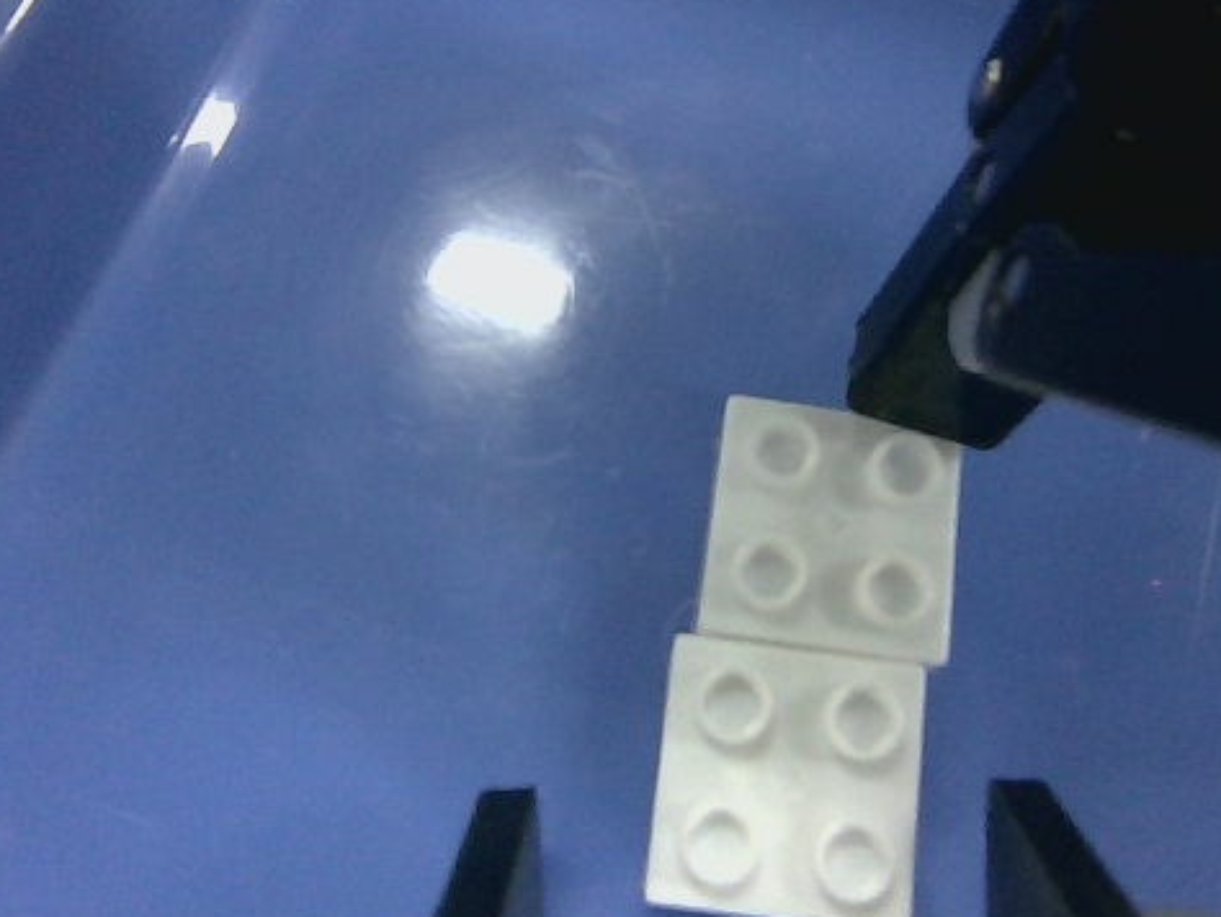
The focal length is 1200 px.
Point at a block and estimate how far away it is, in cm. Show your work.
Location: (789, 748)
Endpoints: (661, 768), (916, 800)
Span in pixels = √((916 − 661)² + (800 − 768)²) = 257 px
Actual span ≈ 3.1 cm
Depth = focal length × actual span / span in pixels = 1200 × 3.1 / 257 = 14.5 cm
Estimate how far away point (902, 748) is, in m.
0.146
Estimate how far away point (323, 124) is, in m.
0.193
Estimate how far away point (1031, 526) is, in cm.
17.5
